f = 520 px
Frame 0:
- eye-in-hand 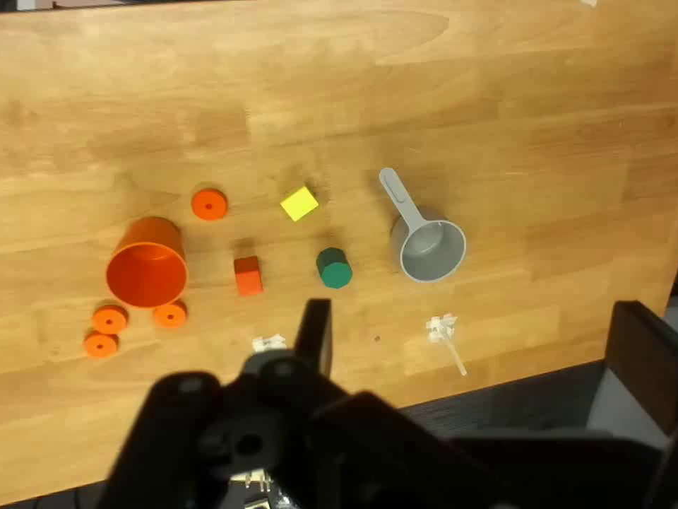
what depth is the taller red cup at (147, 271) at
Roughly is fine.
Relative to the camera, the taller red cup at (147, 271) sits at a depth of 23 in.
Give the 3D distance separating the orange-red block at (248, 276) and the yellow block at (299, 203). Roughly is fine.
The orange-red block at (248, 276) and the yellow block at (299, 203) are 4 in apart.
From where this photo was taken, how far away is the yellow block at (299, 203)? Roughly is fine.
The distance from the camera to the yellow block at (299, 203) comes out to 23 in.
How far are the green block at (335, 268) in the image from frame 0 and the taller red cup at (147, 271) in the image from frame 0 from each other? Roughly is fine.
Between the green block at (335, 268) in the image from frame 0 and the taller red cup at (147, 271) in the image from frame 0, the distance is 8 in.
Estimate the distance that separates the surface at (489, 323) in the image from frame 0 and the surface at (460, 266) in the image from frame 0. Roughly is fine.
Measured point to point, the surface at (489, 323) in the image from frame 0 and the surface at (460, 266) in the image from frame 0 are 5 in apart.
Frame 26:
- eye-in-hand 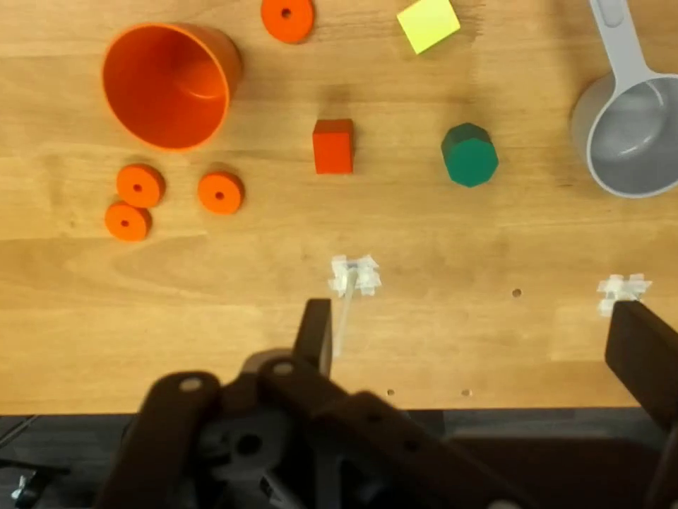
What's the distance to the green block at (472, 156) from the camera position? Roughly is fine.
The z-distance from the camera to the green block at (472, 156) is 15 in.
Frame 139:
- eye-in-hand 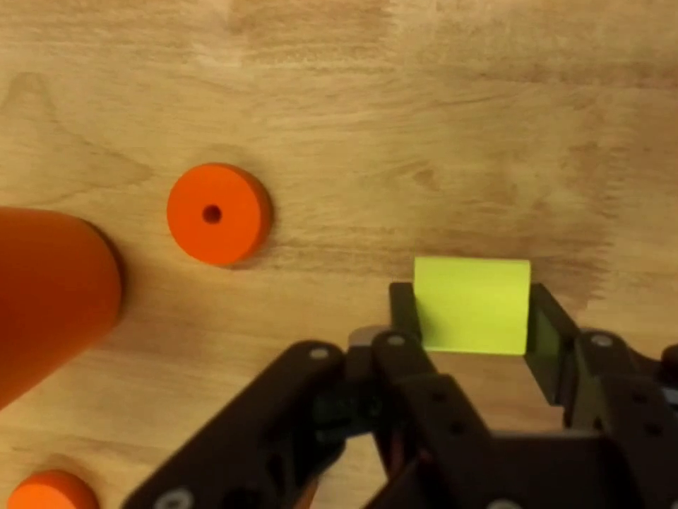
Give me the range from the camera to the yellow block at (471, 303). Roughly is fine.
Seen from the camera, the yellow block at (471, 303) lies at a depth of 6 in.
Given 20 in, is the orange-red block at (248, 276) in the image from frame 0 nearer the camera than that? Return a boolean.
False
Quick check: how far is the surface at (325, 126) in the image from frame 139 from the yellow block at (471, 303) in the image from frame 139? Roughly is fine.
Measured point to point, the surface at (325, 126) in the image from frame 139 and the yellow block at (471, 303) in the image from frame 139 are 3 in apart.
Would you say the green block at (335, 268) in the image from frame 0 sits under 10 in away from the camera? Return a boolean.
False
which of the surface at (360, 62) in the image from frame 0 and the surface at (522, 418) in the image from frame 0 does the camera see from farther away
Of the surface at (360, 62) in the image from frame 0 and the surface at (522, 418) in the image from frame 0, the camera is farther from the surface at (522, 418) in the image from frame 0.
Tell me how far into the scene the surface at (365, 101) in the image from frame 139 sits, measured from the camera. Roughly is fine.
Measured from the camera, the surface at (365, 101) in the image from frame 139 is 7 in away.
